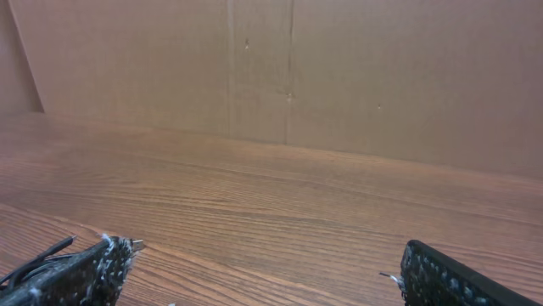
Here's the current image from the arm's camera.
which one closer to camera, the spot at pixel (317,14) or the spot at pixel (302,198)? spot at pixel (302,198)
Of the spot at pixel (299,106) and the spot at pixel (423,217), which has the smaller depth? spot at pixel (423,217)
Ranking the spot at pixel (125,83) and the spot at pixel (280,75) by distance from the camera, which comes out farther? spot at pixel (125,83)
